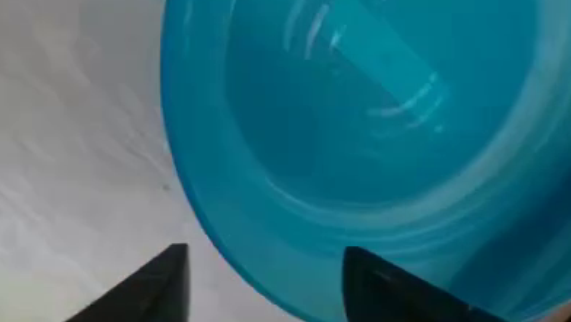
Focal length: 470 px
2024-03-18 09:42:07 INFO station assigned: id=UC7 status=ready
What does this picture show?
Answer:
A shiny blue bowl-like dish sits on a pale surface, with two dark gripper fingers at the bottom edge of the view.
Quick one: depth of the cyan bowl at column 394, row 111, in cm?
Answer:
About 15.4 cm.
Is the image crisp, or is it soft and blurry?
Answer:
Soft and blurry
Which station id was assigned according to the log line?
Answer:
UC7
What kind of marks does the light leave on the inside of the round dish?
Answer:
Pale, shiny reflections
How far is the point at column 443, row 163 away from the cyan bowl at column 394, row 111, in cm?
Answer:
About 2.6 cm.
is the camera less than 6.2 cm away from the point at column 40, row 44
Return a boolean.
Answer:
False
